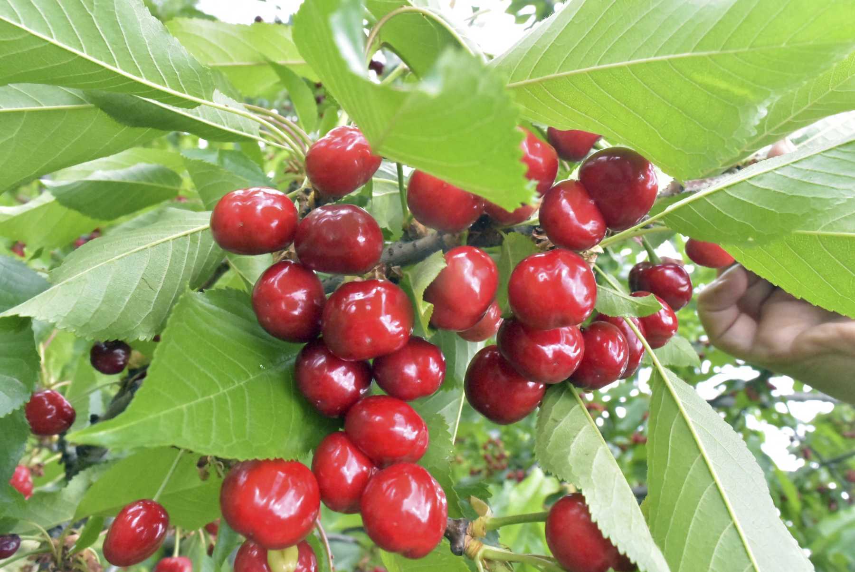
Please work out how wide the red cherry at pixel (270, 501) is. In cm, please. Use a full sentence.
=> To fit around the red cherry at pixel (270, 501), the fingers should spread 2.6 cm.
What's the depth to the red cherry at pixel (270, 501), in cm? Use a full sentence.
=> The red cherry at pixel (270, 501) has a depth from the camera of 20.1 cm.
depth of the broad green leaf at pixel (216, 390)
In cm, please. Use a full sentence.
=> The broad green leaf at pixel (216, 390) has a depth from the camera of 19.7 cm.
